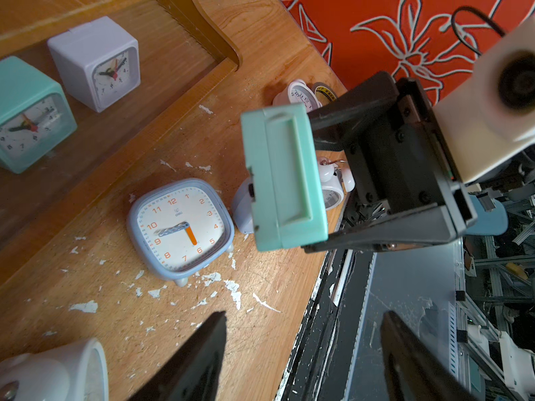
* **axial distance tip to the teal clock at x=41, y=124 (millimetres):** 121
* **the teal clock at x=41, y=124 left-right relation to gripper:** left
